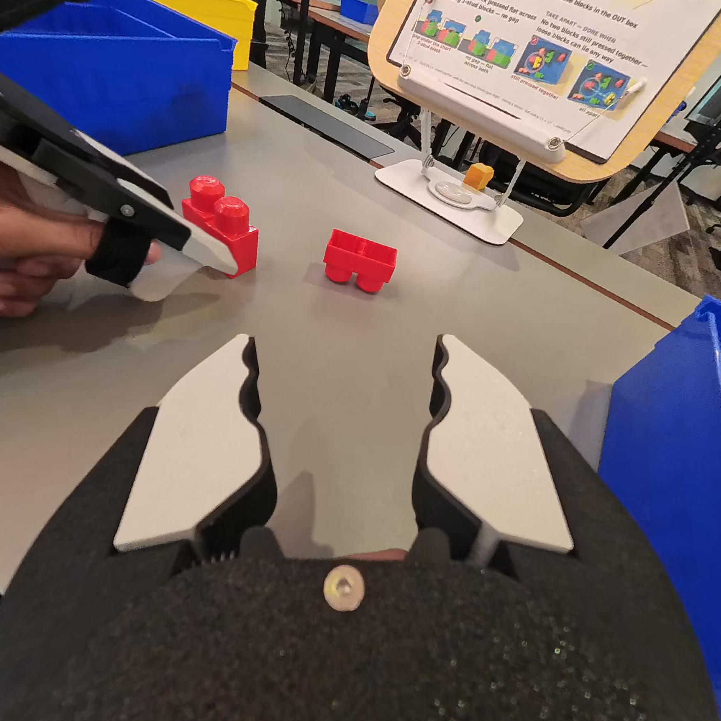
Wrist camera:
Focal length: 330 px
[request] Guess how far pixel [22, 5] is from the lens. A rough figure will do.
[reply] 12 cm
[request] Has the blue bin at [95, 72] got more than 20 cm of space between it and the camera?
[reply] Yes
[request] what is distance of the white stand at [453, 196] to the camera
A rough figure will do.
[reply] 52 cm
[request] How far back from the lens is pixel [340, 494]? A rough figure will do.
[reply] 20 cm
[request] whats closer to the camera pixel [288, 108] or pixel [390, 335]
[reply] Pixel [390, 335]
[request] How far is pixel [383, 319] from where the picture was taken? A rough figure will do.
[reply] 31 cm
